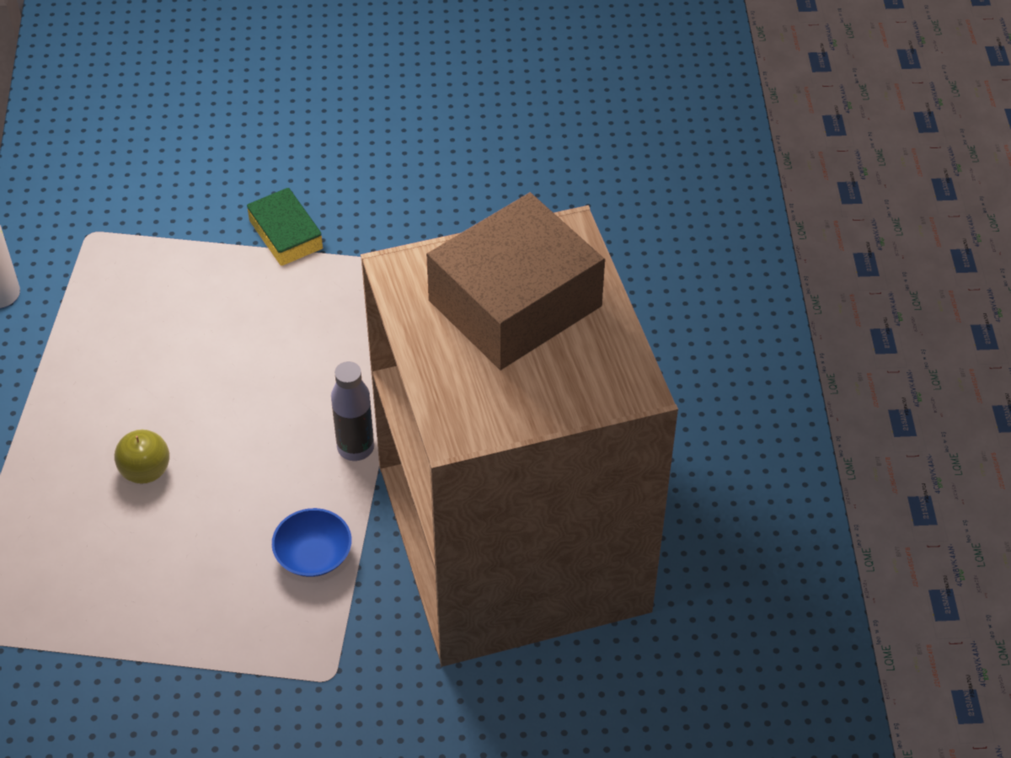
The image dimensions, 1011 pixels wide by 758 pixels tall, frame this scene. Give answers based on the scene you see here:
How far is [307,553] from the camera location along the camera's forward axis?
83.44 inches

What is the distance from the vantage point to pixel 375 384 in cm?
206.3

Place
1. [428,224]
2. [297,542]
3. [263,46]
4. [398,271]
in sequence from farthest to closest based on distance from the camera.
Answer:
1. [263,46]
2. [428,224]
3. [297,542]
4. [398,271]

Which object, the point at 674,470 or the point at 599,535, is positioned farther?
the point at 674,470

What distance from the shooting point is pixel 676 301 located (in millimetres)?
2358

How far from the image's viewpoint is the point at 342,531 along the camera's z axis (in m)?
2.12

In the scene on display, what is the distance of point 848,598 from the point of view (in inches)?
82.33

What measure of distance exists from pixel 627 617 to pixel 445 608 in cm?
23.9

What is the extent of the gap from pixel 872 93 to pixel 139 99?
1.57 m

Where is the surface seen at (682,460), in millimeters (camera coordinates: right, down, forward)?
(211, 97, 2207)

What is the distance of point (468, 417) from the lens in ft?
5.82

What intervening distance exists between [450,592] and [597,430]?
0.27 m

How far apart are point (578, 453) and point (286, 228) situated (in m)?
0.74

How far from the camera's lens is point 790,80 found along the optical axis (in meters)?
3.59

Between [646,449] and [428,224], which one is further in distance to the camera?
[428,224]

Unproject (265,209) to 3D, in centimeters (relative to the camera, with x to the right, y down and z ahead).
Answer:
(-31.1, -22.0, 241.0)

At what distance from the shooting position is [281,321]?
2.33 m

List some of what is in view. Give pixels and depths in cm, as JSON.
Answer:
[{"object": "bottle", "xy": [352, 413], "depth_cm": 212.9}, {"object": "bowl", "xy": [311, 541], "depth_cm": 212.9}]
